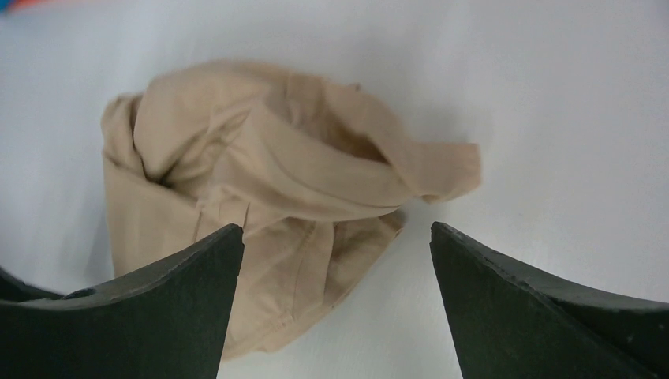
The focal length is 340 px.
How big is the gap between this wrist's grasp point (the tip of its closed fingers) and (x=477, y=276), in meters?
0.066

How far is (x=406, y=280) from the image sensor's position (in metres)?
0.284

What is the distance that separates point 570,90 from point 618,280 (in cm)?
14.9

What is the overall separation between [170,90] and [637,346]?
322 mm

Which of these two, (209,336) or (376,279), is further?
(376,279)

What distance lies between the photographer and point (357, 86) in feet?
1.041

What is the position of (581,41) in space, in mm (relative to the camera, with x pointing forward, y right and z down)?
(272, 198, -121)

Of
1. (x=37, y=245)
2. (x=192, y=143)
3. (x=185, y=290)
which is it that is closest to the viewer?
(x=185, y=290)

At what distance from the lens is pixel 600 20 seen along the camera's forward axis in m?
0.270

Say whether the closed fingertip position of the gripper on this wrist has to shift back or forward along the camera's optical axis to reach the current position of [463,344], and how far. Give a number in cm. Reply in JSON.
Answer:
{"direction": "back", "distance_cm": 3.8}

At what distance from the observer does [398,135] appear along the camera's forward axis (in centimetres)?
24.7

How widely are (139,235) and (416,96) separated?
285 mm

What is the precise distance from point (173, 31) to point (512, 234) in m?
0.410

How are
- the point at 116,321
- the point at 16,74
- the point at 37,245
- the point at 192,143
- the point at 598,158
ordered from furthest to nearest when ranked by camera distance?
the point at 16,74 → the point at 37,245 → the point at 192,143 → the point at 598,158 → the point at 116,321

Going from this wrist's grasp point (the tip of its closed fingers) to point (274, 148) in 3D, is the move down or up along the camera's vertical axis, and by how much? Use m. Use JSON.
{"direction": "up", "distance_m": 0.048}

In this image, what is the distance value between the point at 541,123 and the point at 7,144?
0.616 metres

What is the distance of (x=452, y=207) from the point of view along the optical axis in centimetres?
28.2

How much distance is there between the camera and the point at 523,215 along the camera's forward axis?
0.875 ft

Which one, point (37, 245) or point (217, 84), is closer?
point (217, 84)

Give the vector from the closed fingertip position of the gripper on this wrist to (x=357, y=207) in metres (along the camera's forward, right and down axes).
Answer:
(0.101, 0.016, -0.005)

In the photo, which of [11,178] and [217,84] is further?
[11,178]

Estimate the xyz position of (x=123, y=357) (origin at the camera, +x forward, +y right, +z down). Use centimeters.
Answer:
(6.6, -4.2, 3.3)

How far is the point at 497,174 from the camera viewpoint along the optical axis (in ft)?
0.905

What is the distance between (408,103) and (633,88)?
17.1 centimetres

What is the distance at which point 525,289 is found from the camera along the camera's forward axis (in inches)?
3.00

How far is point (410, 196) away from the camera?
246 mm

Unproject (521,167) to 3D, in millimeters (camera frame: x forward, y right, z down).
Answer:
(272, 148, -19)
